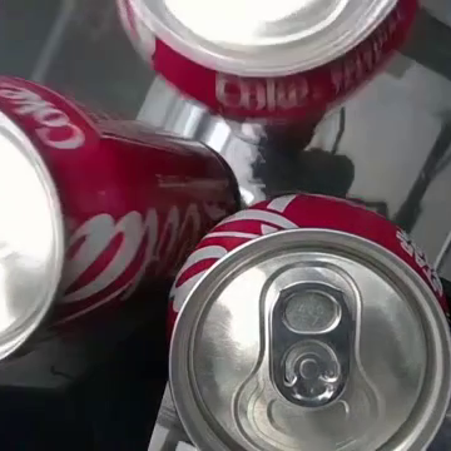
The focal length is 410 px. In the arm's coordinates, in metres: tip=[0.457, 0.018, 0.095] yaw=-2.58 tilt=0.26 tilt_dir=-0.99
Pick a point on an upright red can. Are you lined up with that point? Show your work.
Upright red can: pixel (310, 332)
Where the gripper would land: (306, 300)
Error right in the image ~ -0.002 m
Error up in the image ~ 0.002 m
Image right, in the arm's axes = (cos(yaw), sin(yaw)) = (cos(-2.58), sin(-2.58)) = (-0.846, -0.533)
Image up, in the arm's axes = (-sin(yaw), cos(yaw)) = (0.533, -0.846)
Move = error right * image right + error up * image up = -0.002 * (-0.846, -0.533) + 0.002 * (0.533, -0.846) = (0.003, -0.001) m
New position = tip + move = (0.457, 0.018) + (0.003, -0.001) = (0.460, 0.017) m
Length of the move = sqrt(0.003**2 + (-0.001)**2) = 0.003 m
Lined up (within 0.02 m)? 0.003 < 0.02, so yes
